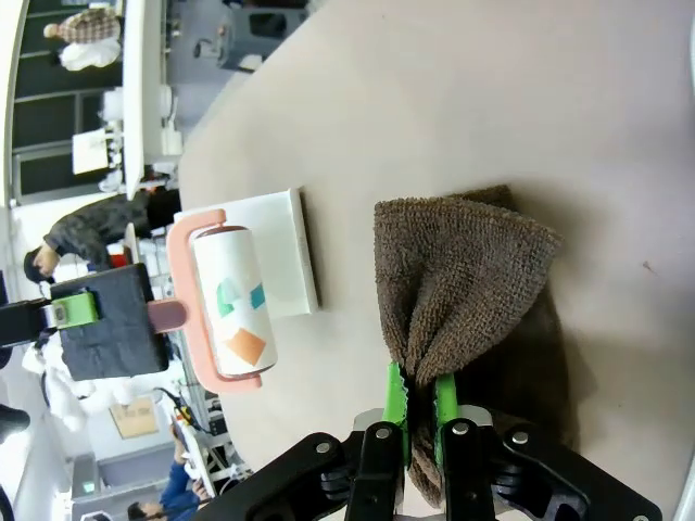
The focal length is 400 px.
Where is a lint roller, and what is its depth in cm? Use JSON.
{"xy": [215, 271], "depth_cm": 25.7}
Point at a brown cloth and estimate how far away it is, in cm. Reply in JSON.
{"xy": [464, 263], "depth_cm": 13.5}
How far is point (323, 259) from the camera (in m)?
0.32
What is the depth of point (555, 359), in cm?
16.1
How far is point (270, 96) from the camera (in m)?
0.34
